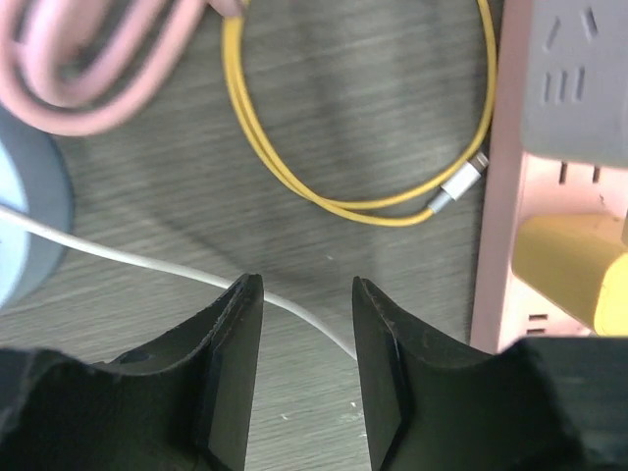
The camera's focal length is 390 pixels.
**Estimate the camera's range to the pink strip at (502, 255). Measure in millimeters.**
147

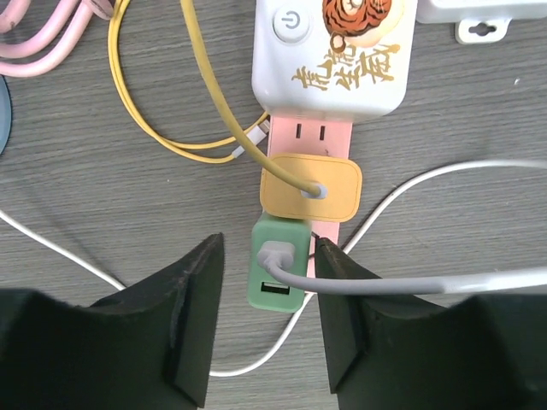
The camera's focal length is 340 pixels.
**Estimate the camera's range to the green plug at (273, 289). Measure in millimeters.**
147

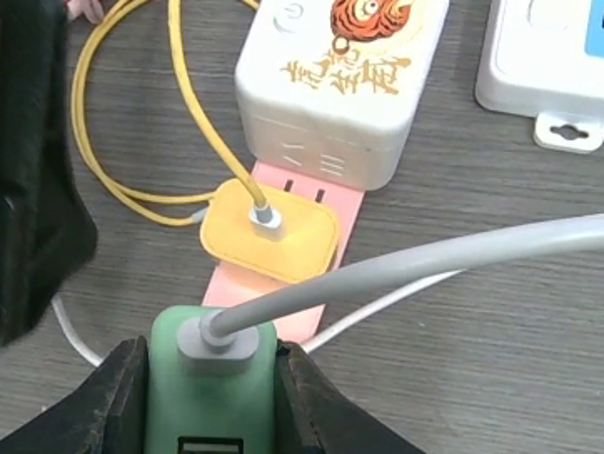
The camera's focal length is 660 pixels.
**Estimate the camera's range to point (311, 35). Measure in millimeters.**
207

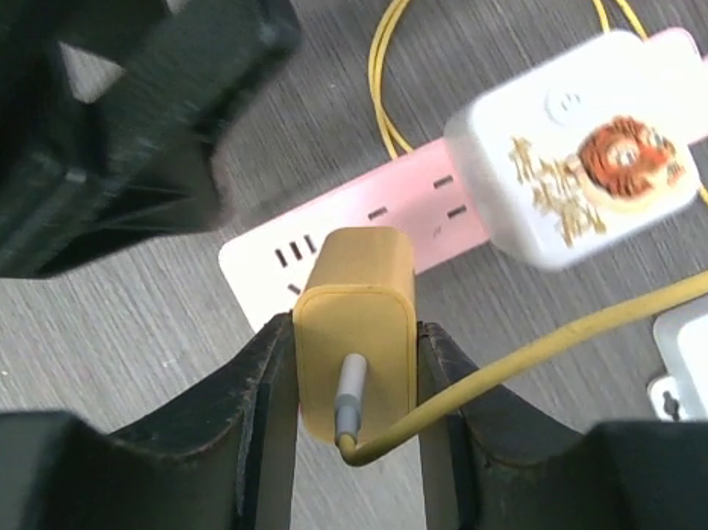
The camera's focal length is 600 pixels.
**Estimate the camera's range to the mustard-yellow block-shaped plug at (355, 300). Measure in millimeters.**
130

